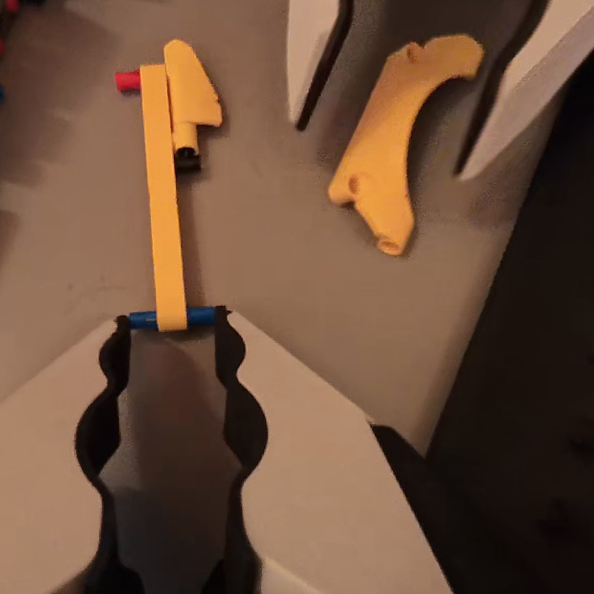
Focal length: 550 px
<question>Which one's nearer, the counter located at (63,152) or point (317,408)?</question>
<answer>point (317,408)</answer>
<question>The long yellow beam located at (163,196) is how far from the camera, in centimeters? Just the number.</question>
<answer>16.0</answer>
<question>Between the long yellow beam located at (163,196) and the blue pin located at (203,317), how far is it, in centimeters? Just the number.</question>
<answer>3.7</answer>
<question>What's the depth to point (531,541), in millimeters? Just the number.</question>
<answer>135</answer>
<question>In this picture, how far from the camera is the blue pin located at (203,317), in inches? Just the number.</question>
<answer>6.1</answer>
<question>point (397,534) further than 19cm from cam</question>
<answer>no</answer>
